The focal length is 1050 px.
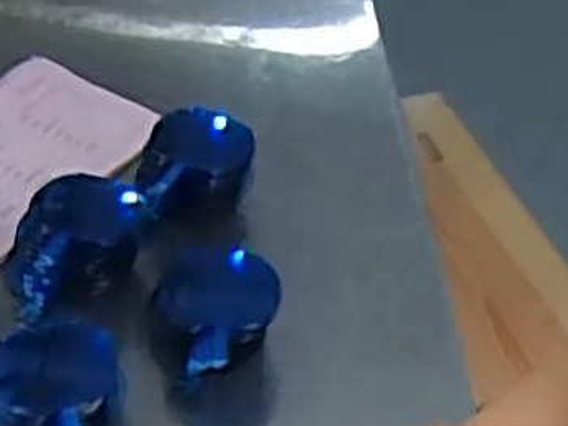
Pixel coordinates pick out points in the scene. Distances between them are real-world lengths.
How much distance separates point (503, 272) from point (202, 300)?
309 mm

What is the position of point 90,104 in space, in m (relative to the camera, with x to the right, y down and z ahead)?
(-0.140, -0.079, 0.756)

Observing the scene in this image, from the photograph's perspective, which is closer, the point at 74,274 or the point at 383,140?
the point at 74,274

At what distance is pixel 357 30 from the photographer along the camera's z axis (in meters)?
1.818

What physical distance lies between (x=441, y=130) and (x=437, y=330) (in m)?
0.434

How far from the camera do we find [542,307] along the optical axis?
845 millimetres

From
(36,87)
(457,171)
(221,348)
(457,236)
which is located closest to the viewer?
(221,348)

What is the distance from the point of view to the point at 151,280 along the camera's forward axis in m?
0.697

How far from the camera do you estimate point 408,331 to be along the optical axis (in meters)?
0.610

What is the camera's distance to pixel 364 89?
78.3 centimetres

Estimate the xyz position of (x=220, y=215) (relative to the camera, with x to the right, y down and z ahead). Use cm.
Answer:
(-4.1, 0.2, 67.0)

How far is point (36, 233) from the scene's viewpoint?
61.2 cm

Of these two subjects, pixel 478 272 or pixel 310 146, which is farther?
pixel 478 272

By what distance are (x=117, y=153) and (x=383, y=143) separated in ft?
0.616

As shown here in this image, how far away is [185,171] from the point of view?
0.649 m

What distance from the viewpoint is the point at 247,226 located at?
67.5 cm

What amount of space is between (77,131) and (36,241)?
5.68 inches

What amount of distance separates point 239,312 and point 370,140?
0.575 feet

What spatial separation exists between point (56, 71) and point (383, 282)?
319mm

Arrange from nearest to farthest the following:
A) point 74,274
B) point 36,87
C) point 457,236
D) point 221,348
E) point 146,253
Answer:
point 221,348 → point 74,274 → point 146,253 → point 36,87 → point 457,236

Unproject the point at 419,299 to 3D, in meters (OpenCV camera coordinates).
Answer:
(0.082, 0.052, 0.632)

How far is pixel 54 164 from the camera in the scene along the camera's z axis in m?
0.719

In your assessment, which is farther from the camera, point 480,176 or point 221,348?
point 480,176
